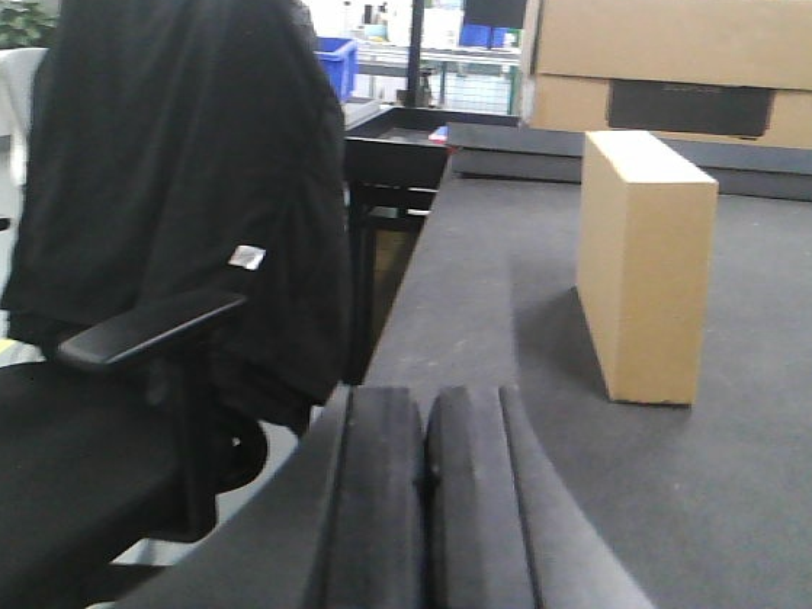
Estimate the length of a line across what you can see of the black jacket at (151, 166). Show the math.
True span ~ 43.9 cm
Edges: (28, 147), (344, 196)
Span in the image = sqrt((344 - 28)**2 + (196 - 147)**2) = 320 px
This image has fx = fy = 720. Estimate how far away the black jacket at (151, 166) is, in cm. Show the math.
Distance = focal length * true span / span in the image = 720 * 43.9 / 320 = 98.8 cm
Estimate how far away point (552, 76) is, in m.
1.082
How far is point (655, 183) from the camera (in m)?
0.409
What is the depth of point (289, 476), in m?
0.088
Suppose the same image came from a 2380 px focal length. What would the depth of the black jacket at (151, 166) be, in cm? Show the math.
Distance = focal length * true span / span in the image = 2380 * 43.9 / 320 = 326.5 cm
